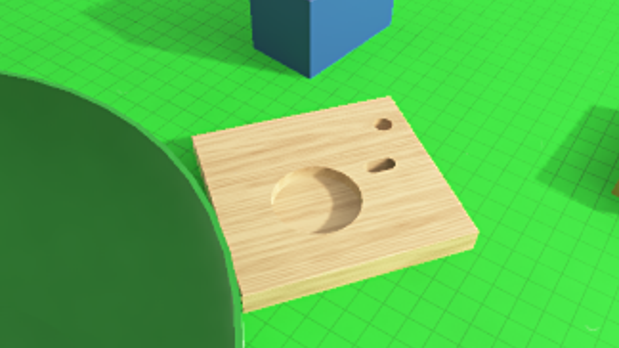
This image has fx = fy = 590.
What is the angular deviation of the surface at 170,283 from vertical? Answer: 39°
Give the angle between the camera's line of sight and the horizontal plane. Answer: 45°
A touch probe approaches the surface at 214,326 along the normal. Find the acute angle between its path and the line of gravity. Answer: 65°
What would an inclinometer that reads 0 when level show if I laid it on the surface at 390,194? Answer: 0°
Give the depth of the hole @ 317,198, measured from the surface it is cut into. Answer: 0.6 centimetres
